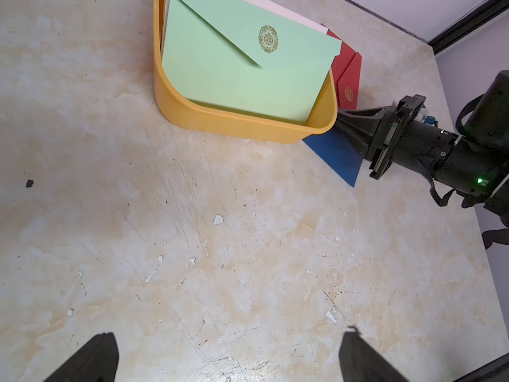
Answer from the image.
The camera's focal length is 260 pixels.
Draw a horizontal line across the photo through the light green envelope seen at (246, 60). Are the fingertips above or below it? below
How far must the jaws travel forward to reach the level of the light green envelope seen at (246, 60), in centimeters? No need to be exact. approx. 28 cm
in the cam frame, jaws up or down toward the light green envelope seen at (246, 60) up
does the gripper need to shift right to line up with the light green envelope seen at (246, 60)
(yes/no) yes
